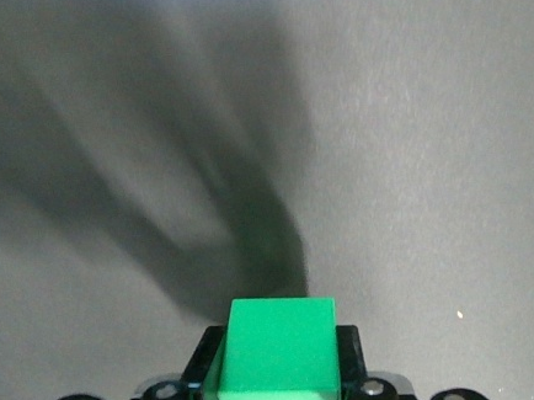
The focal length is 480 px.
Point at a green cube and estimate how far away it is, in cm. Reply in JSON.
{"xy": [279, 385], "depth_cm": 12.9}
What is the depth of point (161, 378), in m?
0.12
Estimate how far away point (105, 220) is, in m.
0.16
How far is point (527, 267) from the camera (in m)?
0.21
